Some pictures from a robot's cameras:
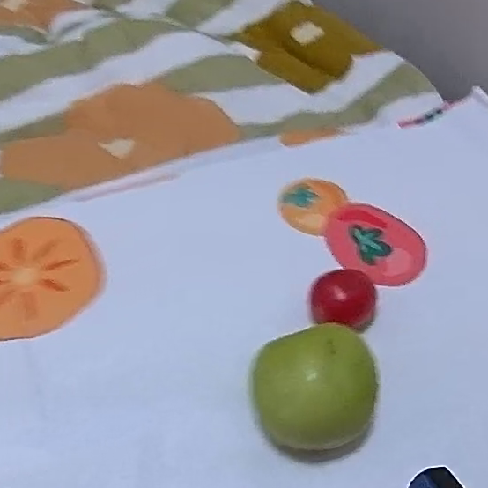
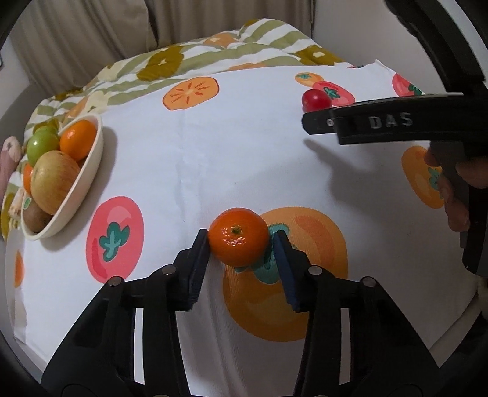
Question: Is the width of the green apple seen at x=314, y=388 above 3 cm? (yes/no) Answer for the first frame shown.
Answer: yes

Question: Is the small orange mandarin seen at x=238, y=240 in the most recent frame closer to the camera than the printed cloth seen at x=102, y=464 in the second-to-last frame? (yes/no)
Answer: yes

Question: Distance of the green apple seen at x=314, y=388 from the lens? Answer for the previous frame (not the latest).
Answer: 19.6 cm

